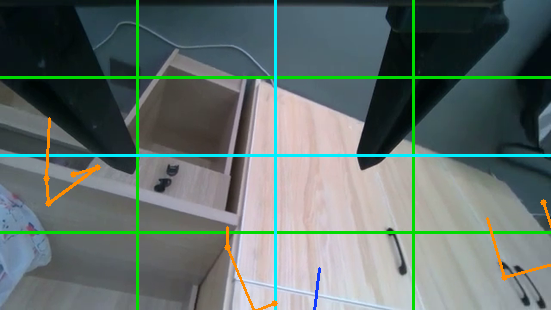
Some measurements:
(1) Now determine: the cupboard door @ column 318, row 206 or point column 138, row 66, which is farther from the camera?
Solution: point column 138, row 66
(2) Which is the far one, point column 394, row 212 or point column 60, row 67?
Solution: point column 394, row 212
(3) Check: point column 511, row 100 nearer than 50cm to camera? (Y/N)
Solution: N
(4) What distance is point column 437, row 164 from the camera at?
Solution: 107.8cm
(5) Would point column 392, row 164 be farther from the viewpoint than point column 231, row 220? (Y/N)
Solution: Y
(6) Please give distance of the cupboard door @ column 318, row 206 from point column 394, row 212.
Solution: 24.5cm
